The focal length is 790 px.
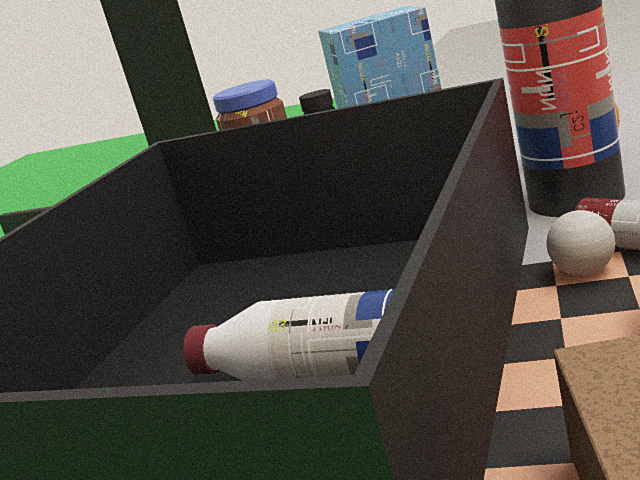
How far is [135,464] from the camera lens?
271mm

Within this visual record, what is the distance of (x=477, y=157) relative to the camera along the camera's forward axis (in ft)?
1.435

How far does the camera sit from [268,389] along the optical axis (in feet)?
0.790

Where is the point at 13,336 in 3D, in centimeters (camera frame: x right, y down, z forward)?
(-19.4, 6.1, 49.8)

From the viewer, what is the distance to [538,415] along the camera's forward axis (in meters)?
0.393

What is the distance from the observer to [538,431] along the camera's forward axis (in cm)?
38.1

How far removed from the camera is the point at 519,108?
1.993 ft

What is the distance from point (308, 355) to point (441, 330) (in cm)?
13.3

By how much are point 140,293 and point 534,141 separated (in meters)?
0.332

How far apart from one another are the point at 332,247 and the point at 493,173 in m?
0.213

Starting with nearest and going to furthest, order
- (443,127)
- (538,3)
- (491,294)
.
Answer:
(491,294), (538,3), (443,127)

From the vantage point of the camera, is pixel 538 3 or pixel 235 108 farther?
pixel 235 108

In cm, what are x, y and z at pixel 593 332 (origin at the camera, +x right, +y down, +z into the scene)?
(15.7, 5.3, 45.1)

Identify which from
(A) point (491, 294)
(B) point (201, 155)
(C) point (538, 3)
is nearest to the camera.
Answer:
(A) point (491, 294)

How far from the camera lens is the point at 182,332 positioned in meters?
0.587

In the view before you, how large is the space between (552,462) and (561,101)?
0.311 m

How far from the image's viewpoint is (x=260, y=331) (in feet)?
1.469

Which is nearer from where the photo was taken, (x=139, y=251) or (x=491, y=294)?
(x=491, y=294)

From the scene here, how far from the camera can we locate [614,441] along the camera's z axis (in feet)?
0.900

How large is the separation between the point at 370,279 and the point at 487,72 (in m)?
0.725

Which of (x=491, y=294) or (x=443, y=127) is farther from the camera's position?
(x=443, y=127)

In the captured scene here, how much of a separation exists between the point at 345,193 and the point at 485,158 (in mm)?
197

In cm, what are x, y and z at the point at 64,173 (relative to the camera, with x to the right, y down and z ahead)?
(-167.5, -43.6, 515.7)
